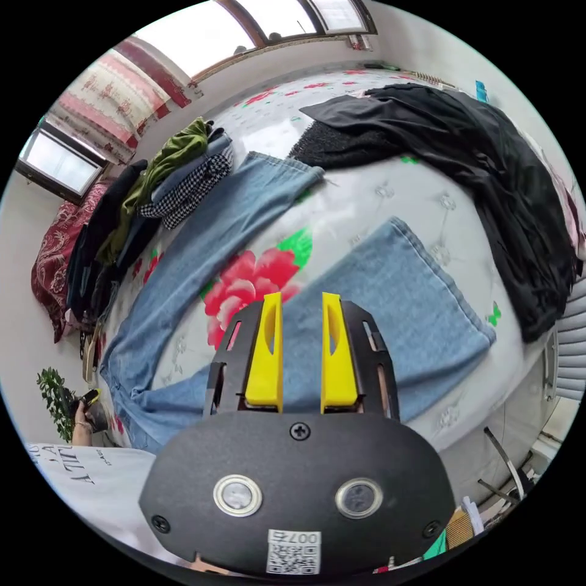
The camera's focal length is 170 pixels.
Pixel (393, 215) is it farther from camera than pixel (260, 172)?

no

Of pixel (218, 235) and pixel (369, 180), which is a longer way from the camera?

pixel (218, 235)

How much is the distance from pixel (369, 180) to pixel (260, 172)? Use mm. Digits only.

248

